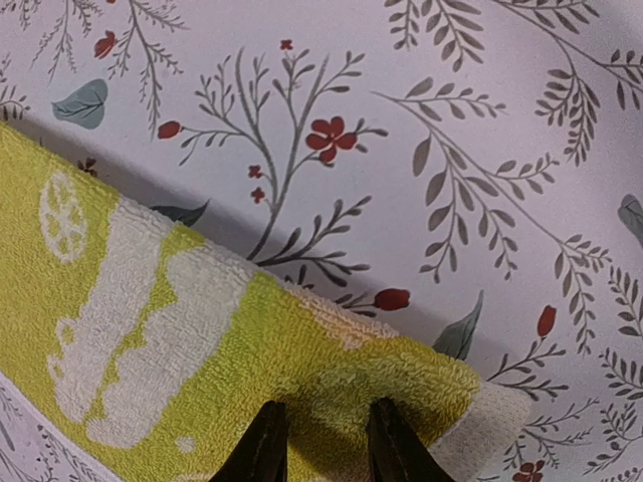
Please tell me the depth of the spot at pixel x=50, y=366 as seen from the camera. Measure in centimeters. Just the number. 10.5
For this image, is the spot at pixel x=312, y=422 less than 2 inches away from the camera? No.
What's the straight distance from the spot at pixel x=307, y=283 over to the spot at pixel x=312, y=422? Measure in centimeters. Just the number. 4.2
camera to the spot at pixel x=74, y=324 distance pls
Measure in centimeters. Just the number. 10.1
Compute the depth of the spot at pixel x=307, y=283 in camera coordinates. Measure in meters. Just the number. 0.095
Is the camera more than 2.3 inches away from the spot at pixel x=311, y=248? Yes.
